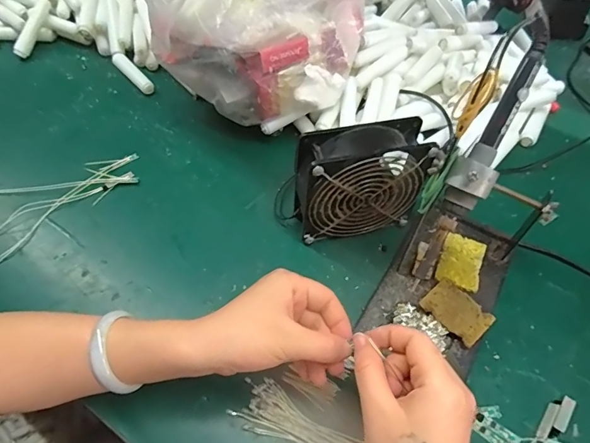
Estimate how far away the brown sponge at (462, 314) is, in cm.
37.9
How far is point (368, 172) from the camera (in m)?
0.385
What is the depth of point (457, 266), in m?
0.411
